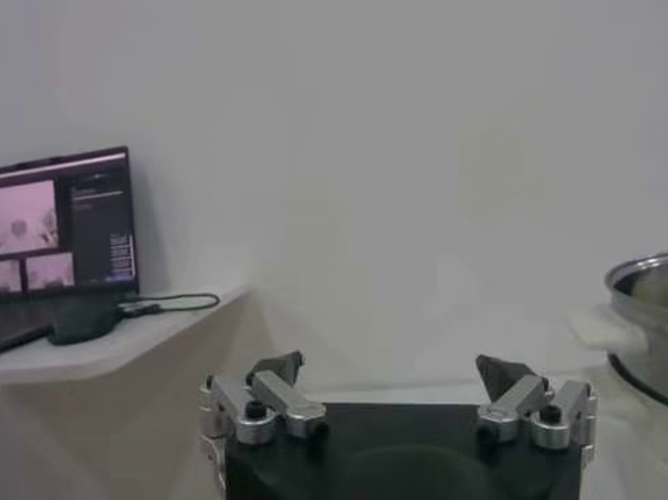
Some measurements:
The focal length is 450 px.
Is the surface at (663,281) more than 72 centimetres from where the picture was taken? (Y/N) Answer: N
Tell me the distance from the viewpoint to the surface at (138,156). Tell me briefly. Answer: The surface at (138,156) sits about 81.9 centimetres away.
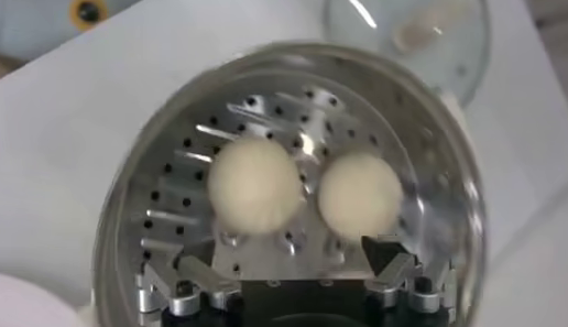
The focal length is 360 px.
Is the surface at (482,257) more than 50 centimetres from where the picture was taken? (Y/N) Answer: N
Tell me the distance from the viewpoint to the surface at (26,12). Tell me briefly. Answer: The surface at (26,12) sits about 80.7 centimetres away.
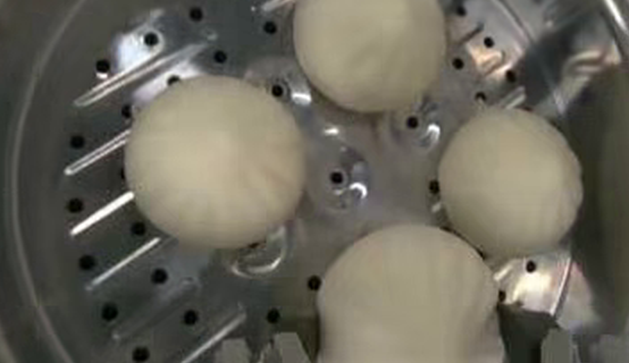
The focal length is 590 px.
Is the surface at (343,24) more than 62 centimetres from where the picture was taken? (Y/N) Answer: N
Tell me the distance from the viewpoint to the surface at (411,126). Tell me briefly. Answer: The surface at (411,126) sits about 30.2 centimetres away.
